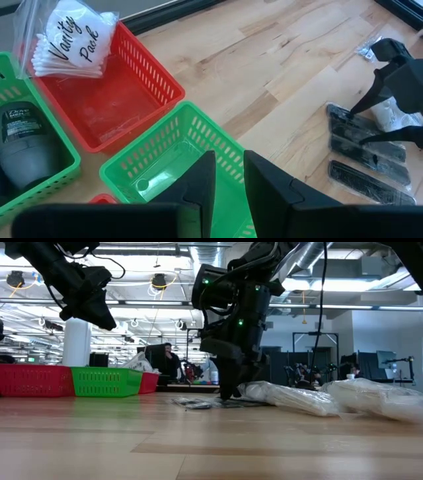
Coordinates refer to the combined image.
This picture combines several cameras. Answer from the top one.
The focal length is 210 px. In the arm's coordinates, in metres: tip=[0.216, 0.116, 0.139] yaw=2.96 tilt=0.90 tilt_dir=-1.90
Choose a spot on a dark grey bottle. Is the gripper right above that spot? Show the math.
Dark grey bottle: pixel (24, 132)
Going straight down, the gripper lands at: (198, 206)
Error right in the image ≈ -0.174 m
Error up in the image ≈ 0.055 m
Image right, in the arm's axes = (cos(yaw), sin(yaw)) = (cos(2.96), sin(2.96)) = (-0.984, 0.181)
Image up, in the arm's axes = (-sin(yaw), cos(yaw)) = (-0.181, -0.984)
Move = error right × image right + error up × image up = -0.174 × (-0.984, 0.181) + 0.055 × (-0.181, -0.984) = (0.161, -0.086) m
Goal = tip + move = (0.216, 0.116) + (0.161, -0.086) = (0.377, 0.030) m
Length of the move = √(0.161² + (-0.086)²) = 0.183 m
Lined up (within 0.02 m)? 0.183 ≥ 0.02, so no
